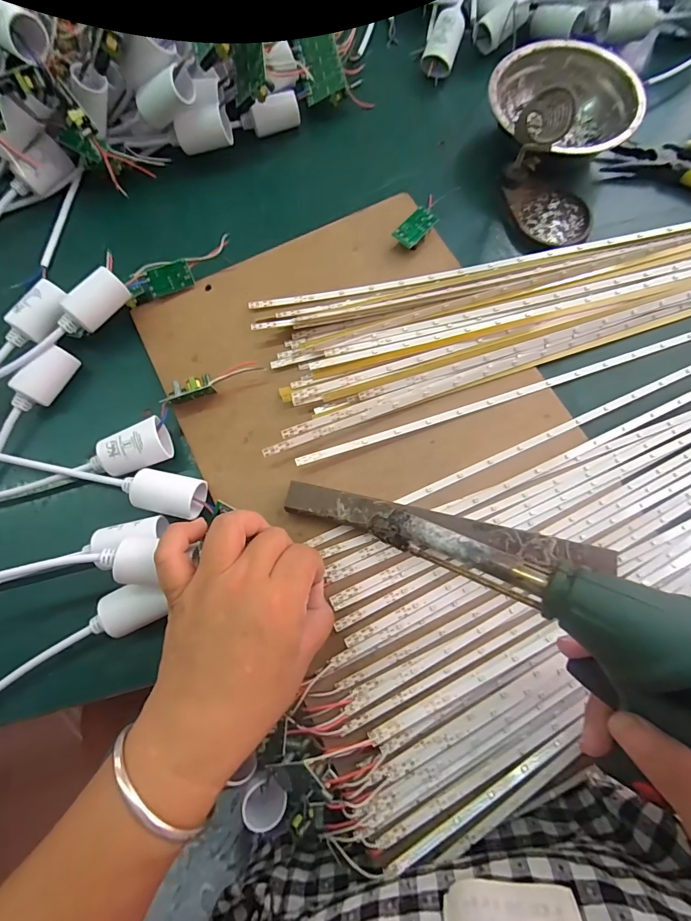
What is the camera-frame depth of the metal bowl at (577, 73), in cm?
36.5
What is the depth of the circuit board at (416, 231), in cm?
34.2
